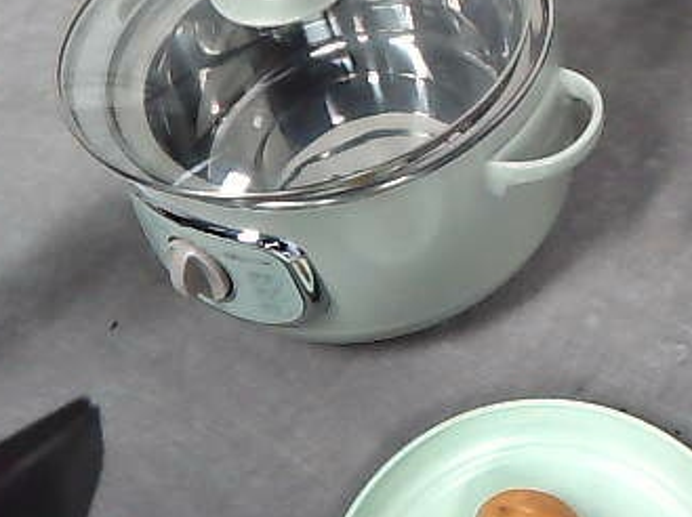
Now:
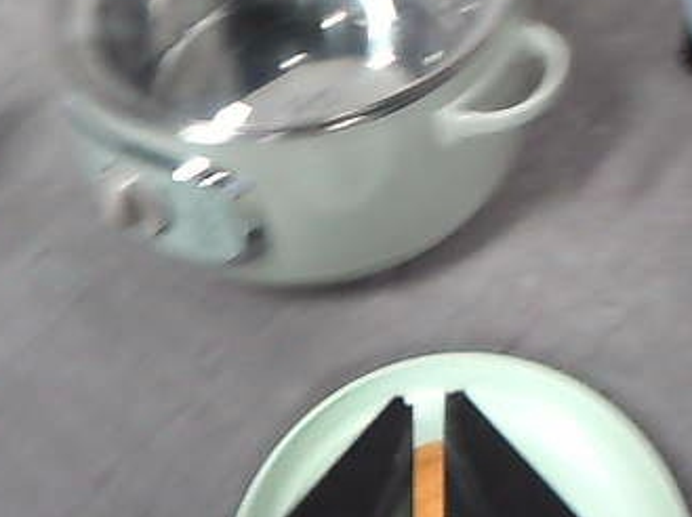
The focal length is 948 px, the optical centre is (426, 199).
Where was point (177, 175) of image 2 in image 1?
[234, 243]
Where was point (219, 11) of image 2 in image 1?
[267, 79]
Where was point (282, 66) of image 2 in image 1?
[331, 129]
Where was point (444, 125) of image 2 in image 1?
[493, 174]
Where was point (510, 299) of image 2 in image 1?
[573, 341]
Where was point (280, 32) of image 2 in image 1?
[326, 94]
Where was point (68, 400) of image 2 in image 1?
[146, 470]
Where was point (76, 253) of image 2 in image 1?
[145, 324]
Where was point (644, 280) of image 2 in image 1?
out of view
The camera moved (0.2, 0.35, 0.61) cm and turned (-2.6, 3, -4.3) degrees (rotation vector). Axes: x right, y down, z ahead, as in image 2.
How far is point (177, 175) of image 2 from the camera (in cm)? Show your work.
In image 1: (234, 243)
Lens distortion: small
With the camera's turn undone = (234, 243) rotated by (2.6, -3, 4.3) degrees = (181, 184)
Disparity in y = 184 − 175 = 9 px, too small to triangulate
Depth ≈ 43.5 cm
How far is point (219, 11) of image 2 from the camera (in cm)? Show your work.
In image 1: (267, 79)
Lens distortion: small
With the camera's turn undone = (267, 79) rotated by (2.6, -3, 4.3) degrees = (225, 20)
Disparity in y = 20 − 11 = 9 px, too small to triangulate
Depth ≈ 57.2 cm
